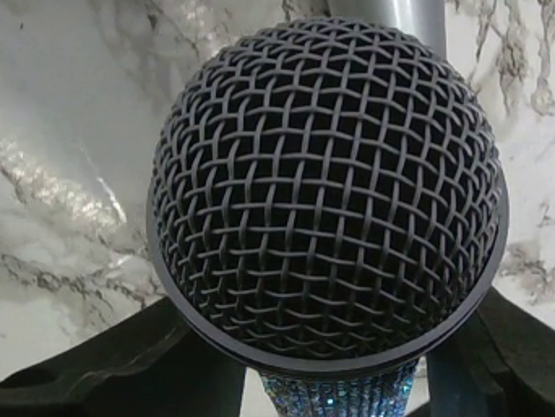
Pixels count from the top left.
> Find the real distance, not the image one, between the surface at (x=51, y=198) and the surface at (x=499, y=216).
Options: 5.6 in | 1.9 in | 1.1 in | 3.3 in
5.6 in
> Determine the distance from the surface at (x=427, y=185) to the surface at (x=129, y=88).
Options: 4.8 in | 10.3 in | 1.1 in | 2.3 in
4.8 in
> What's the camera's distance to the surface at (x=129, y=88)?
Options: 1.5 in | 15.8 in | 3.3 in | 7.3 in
7.3 in
